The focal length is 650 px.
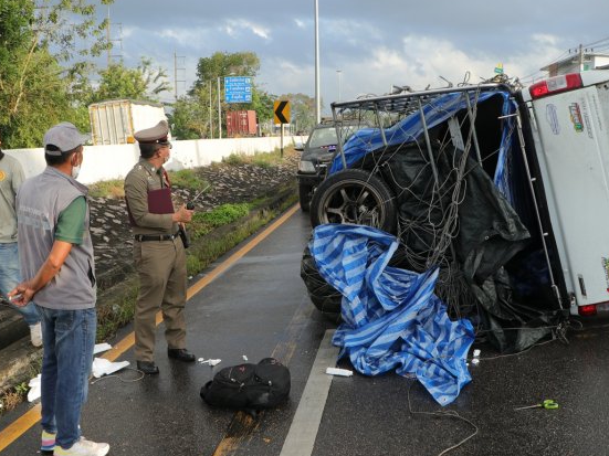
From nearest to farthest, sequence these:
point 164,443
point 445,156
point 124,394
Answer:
point 164,443 → point 124,394 → point 445,156

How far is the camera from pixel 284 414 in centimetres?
407

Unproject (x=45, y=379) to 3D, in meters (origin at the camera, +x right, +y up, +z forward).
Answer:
(-1.44, -0.84, 3.57)

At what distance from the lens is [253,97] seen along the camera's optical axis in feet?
245

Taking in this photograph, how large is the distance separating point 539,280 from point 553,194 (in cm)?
82

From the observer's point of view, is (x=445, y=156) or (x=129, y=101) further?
(x=129, y=101)

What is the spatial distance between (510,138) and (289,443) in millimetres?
3035

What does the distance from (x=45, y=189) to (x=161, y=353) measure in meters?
2.41

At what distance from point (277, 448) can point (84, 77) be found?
927 inches

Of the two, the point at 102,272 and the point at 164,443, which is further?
the point at 102,272

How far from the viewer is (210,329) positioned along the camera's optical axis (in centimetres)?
597

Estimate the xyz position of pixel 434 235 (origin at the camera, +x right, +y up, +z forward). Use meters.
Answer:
(1.13, -0.07, 5.62)

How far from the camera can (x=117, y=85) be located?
156 feet

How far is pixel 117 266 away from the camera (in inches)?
324

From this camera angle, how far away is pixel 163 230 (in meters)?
4.79

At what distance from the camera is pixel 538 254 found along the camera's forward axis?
5.51m

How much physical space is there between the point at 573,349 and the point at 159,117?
82.5 ft

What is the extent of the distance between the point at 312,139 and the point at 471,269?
11.0 metres

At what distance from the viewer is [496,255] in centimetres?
519

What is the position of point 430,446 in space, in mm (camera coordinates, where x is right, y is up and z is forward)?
(687, -1194, 3552)

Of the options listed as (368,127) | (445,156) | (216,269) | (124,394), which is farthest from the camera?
(216,269)

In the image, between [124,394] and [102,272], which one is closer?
[124,394]

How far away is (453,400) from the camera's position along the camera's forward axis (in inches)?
163
